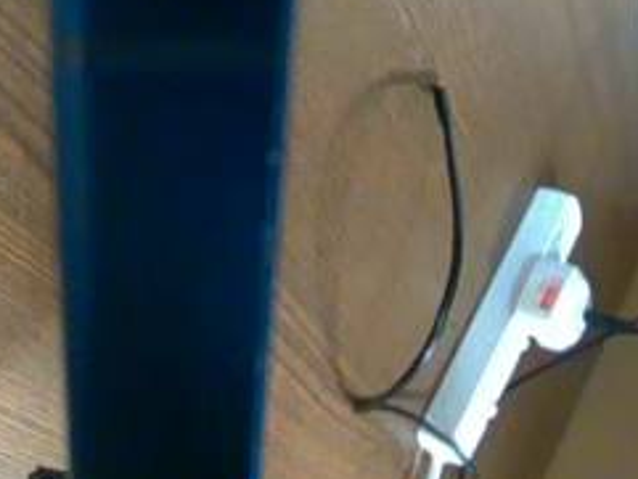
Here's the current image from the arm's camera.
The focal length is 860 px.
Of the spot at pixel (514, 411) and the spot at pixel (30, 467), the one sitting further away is the spot at pixel (514, 411).
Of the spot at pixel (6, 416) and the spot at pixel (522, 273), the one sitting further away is the spot at pixel (522, 273).
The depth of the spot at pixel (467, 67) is 50 centimeters.
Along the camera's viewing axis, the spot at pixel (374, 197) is 45 centimeters out.
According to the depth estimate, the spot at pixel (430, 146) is 49 centimeters from the camera.
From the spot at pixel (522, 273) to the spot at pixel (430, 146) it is 18 centimeters.
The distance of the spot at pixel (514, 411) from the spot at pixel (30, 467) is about 56 centimeters.
